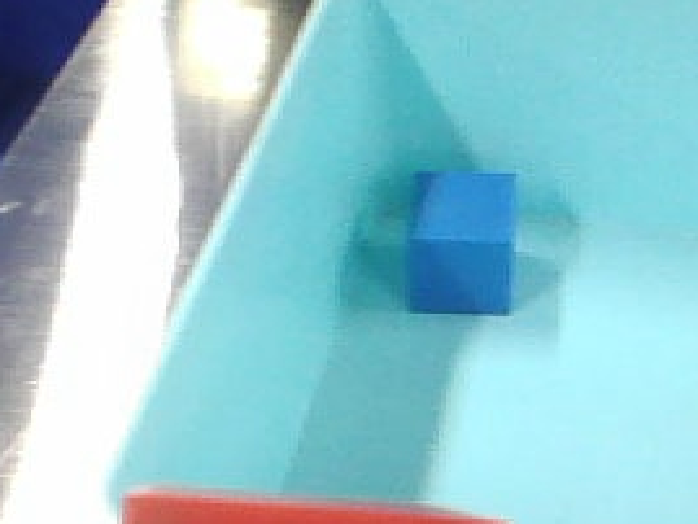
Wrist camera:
[request] Would the blue cube near (460, 239) be cut away before the middle if you cropped the photo bit by bit from its left side?
A. no B. yes
[reply] A.
[request] If a marble started at the blue cube near (460, 239) and rolled straight toward the left edge of the photo, would it cross the photo's centre line?
A. no B. yes
[reply] B.
